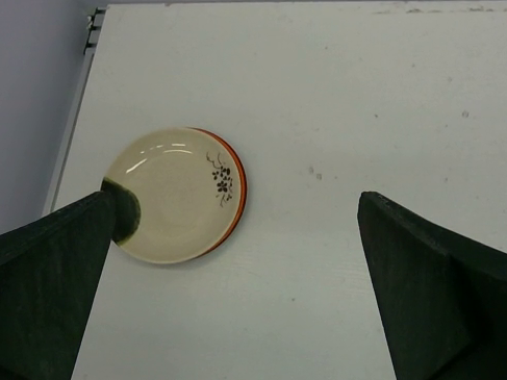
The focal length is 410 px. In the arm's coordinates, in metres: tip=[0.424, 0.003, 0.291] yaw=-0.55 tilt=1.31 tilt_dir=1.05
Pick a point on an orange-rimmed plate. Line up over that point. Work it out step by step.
Orange-rimmed plate: at (242, 181)
Going straight down, the gripper lands at: (279, 286)
Offset right in the picture ≈ -0.035 m
Offset up in the picture ≈ 0.105 m
Picture right, in the arm's axes = (cos(yaw), sin(yaw)) = (cos(-0.55), sin(-0.55)) = (0.853, -0.523)
Picture up, in the arm's axes = (-sin(yaw), cos(yaw)) = (0.523, 0.853)
Move = offset right · picture right + offset up · picture up = -0.035 · (0.853, -0.523) + 0.105 · (0.523, 0.853) = (0.025, 0.108) m
Target = tip + move = (0.424, 0.003) + (0.025, 0.108) = (0.449, 0.111) m
Length of the move = √(0.025² + 0.108²) = 0.111 m
Already lined up (within 0.02 m)? 0.111 ≥ 0.02, so no
